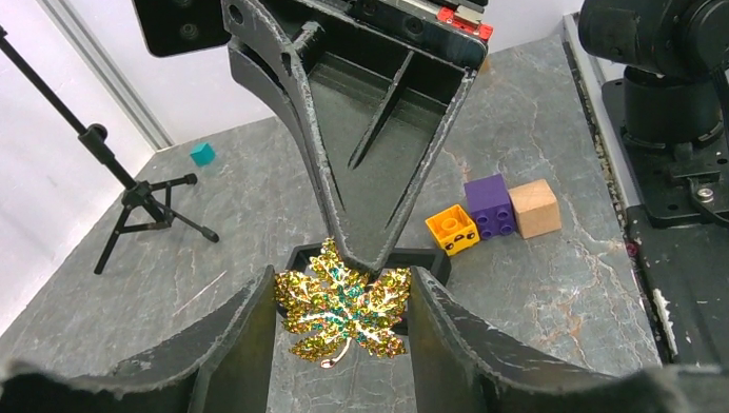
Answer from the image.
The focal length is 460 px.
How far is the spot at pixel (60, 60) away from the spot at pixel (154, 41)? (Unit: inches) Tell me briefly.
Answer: Best guess: 26.4 inches.
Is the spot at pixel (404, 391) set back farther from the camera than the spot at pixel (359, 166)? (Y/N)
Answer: Y.
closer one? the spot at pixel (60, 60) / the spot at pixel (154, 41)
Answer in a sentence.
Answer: The spot at pixel (154, 41) is closest.
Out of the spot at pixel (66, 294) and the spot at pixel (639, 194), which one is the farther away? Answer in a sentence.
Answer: The spot at pixel (66, 294) is further.
